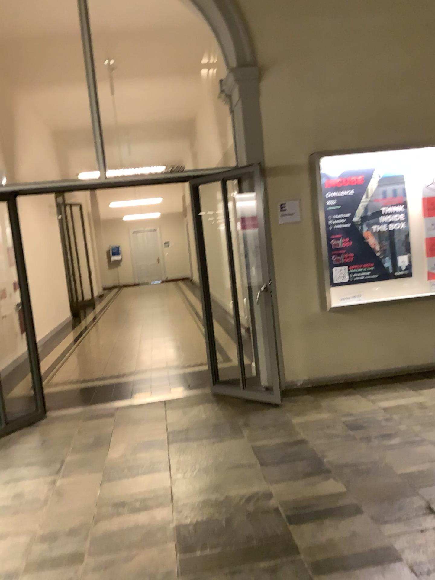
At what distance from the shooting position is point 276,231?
15.4 ft

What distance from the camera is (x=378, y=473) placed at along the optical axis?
293 centimetres

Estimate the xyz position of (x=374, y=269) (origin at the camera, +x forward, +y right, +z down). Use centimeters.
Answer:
(471, 153, -14)

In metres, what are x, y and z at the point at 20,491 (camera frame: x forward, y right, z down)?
(3.15, -1.28, 1.36)

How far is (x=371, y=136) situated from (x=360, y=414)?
2.61 metres

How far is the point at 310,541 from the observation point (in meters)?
2.36

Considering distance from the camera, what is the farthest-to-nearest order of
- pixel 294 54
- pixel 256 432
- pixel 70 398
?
pixel 70 398 > pixel 294 54 > pixel 256 432

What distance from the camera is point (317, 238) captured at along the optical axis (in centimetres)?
453

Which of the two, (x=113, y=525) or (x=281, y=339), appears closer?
(x=113, y=525)

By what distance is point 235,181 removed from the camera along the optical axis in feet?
14.2

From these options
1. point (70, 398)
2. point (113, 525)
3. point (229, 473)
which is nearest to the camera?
point (113, 525)

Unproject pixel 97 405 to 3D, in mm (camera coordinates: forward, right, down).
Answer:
(4672, -1153, 1180)

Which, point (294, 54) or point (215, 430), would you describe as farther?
point (294, 54)

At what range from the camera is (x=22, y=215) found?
15.2ft

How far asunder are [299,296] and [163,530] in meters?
2.63

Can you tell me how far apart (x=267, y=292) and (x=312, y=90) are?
1947 millimetres

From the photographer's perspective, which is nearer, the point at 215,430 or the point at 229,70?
the point at 215,430

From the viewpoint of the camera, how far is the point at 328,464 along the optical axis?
3.10m

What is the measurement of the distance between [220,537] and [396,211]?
345cm

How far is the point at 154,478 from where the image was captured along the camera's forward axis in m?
3.15

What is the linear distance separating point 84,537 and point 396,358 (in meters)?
3.46

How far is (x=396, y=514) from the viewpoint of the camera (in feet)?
8.22

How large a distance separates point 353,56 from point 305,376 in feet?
10.1
